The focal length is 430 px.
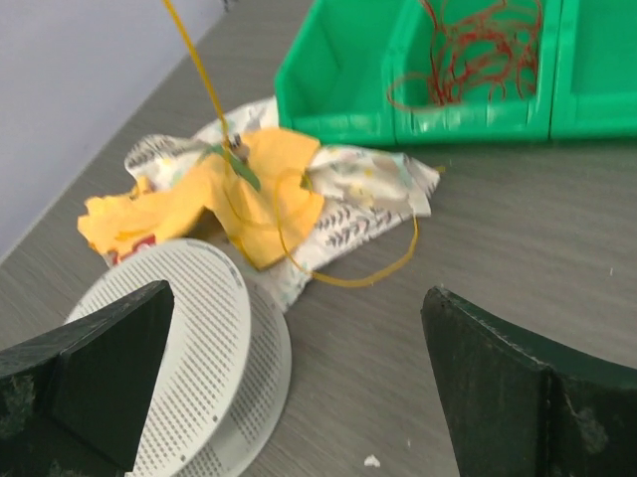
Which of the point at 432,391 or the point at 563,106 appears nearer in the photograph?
the point at 432,391

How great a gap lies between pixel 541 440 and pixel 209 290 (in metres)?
0.274

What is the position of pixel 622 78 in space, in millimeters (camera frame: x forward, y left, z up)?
(366, -254, 134)

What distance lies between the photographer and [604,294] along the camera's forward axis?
284mm

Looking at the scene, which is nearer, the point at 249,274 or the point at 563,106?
the point at 563,106

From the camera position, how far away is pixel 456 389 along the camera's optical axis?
0.119 meters

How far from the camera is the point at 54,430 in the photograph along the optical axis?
0.079m

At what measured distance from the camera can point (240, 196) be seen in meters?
0.374

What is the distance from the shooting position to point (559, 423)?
0.072 meters

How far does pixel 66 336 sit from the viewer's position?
0.309ft

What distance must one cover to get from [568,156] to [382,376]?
22.7 cm

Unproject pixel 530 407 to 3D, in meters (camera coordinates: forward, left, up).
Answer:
(0.081, -0.040, -0.032)

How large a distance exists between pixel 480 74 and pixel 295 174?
0.207 m

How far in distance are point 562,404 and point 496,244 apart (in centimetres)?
27.7

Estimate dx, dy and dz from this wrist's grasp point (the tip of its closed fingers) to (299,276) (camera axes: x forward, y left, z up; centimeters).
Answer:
(21.8, 0.8, -1.3)

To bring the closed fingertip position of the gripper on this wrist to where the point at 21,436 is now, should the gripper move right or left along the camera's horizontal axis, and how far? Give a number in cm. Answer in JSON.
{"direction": "left", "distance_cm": 4.2}

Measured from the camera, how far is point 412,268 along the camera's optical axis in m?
0.347

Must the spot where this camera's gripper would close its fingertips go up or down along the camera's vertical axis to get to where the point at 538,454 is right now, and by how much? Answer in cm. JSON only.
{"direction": "down", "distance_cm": 2.0}

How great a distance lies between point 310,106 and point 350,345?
0.265 metres

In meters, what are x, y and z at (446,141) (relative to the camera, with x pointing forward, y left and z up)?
(0.375, -0.110, 0.083)

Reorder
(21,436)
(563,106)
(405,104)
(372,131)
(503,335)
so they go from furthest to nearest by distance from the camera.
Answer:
(372,131)
(405,104)
(563,106)
(503,335)
(21,436)

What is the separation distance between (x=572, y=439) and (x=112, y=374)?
98mm

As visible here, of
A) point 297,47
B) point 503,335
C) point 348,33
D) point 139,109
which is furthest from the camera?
point 139,109

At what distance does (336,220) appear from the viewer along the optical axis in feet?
1.299

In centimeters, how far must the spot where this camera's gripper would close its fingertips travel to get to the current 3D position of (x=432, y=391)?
18.6

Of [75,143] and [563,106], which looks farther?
[75,143]

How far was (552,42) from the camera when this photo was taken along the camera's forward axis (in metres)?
0.312
